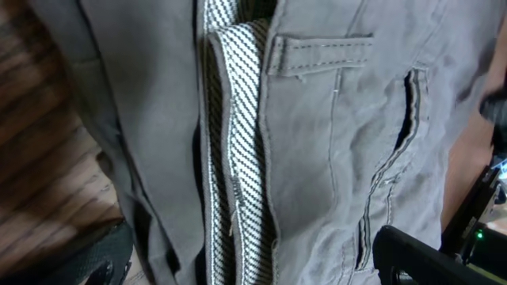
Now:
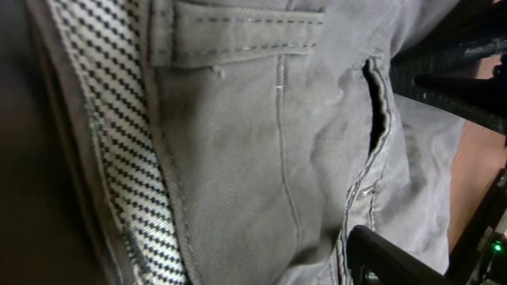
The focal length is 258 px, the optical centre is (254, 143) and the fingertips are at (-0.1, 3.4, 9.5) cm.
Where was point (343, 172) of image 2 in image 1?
[374, 161]
